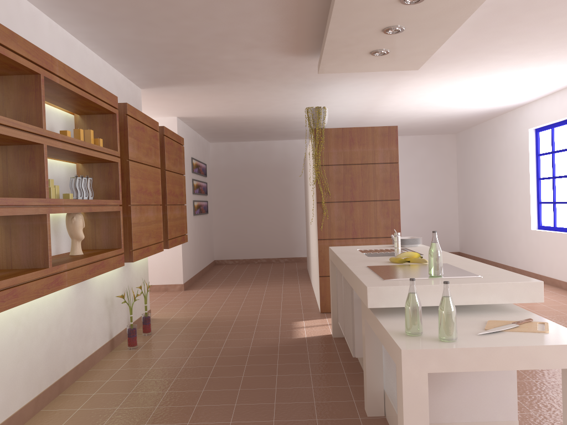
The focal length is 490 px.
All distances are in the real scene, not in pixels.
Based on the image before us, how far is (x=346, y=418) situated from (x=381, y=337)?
78 cm

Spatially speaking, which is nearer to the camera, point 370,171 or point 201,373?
point 201,373

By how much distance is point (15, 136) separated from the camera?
7.04 ft

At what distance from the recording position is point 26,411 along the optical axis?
282cm

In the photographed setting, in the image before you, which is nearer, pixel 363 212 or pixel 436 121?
pixel 363 212

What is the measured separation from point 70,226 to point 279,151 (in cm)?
723

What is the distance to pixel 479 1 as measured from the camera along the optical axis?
2.91 m

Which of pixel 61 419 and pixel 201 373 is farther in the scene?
pixel 201 373

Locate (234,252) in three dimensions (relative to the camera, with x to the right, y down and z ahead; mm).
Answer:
(-1004, 811, 10059)

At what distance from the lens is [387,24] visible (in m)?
3.24

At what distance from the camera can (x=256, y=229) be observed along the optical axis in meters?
10.0

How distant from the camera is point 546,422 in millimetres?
2588

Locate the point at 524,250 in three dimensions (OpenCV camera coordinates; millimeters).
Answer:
(3546, 559, 7237)

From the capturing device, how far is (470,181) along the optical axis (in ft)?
30.3

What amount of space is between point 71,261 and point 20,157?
0.62m

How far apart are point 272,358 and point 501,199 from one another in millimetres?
5631

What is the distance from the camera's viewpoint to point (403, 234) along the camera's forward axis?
394 inches

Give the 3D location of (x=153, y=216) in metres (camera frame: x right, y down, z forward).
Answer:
(-1.13, 0.03, 4.27)

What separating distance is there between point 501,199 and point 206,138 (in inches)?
210

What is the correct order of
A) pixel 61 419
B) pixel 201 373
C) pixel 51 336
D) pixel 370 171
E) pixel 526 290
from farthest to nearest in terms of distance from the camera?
pixel 370 171 → pixel 201 373 → pixel 51 336 → pixel 61 419 → pixel 526 290

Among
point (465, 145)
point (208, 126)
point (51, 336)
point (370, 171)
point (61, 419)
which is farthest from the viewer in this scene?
point (465, 145)

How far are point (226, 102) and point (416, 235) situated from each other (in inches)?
216

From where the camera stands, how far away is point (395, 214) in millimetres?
5301
